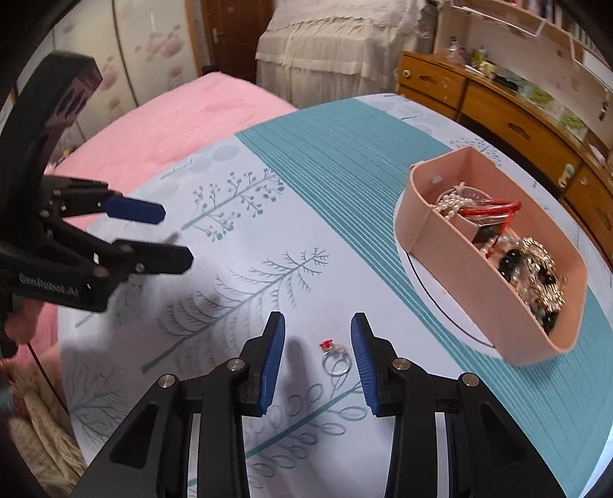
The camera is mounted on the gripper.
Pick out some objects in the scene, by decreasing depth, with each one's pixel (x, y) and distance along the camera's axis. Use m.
- wooden drawer cabinet: [429, 102]; 0.731 m
- pink bed: [182, 121]; 0.670 m
- pearl bracelet: [451, 203]; 0.165 m
- pink storage box: [441, 248]; 0.136 m
- silver ring: [332, 358]; 0.130 m

